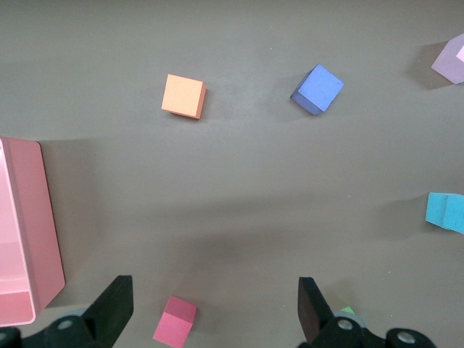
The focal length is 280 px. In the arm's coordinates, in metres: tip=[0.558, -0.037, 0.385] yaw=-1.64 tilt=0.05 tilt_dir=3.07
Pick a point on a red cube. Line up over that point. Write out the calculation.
Red cube: pixel (175, 320)
Spot straight below the gripper: (229, 181)
Error right in the picture ≈ -0.104 m
Error up in the picture ≈ -0.247 m
Picture right, in the arm's axes = (cos(yaw), sin(yaw)) = (cos(-1.64), sin(-1.64)) = (-0.069, -0.998)
Picture up, in the arm's axes = (-sin(yaw), cos(yaw)) = (0.998, -0.069)
Move = error right × picture right + error up × picture up = -0.104 × (-0.069, -0.998) + (-0.247) × (0.998, -0.069) = (-0.239, 0.121) m
New position = tip + move = (0.558, -0.037) + (-0.239, 0.121) = (0.319, 0.084) m
Length of the move = √((-0.239)² + 0.121²) = 0.268 m
Lined up before the move (within 0.02 m)? 0.268 ≥ 0.02, so no
